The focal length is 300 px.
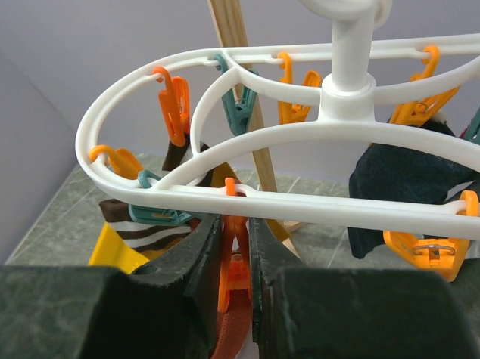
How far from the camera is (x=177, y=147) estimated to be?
0.236m

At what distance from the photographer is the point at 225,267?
138 millimetres

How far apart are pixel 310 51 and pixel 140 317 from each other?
193mm

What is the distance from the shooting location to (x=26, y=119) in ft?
2.520

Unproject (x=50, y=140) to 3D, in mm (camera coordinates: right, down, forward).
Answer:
(-530, -110, 835)

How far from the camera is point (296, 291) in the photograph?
1.27 inches

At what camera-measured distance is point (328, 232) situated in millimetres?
599

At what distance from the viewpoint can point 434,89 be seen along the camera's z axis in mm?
141

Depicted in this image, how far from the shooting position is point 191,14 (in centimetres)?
45.4

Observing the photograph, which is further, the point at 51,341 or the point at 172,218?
the point at 172,218

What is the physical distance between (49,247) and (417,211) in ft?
2.711

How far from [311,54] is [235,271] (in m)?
0.145

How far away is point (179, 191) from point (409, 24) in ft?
1.288

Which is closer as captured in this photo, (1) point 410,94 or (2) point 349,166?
(1) point 410,94

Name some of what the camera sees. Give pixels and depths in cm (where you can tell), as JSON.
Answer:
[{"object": "dark navy sock", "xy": [407, 180]}, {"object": "orange clip", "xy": [234, 263], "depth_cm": 14.5}]

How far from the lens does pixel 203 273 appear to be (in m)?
0.078

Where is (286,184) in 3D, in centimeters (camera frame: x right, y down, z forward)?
(10.7, 1.2, 68.5)

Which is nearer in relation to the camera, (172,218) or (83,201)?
(172,218)
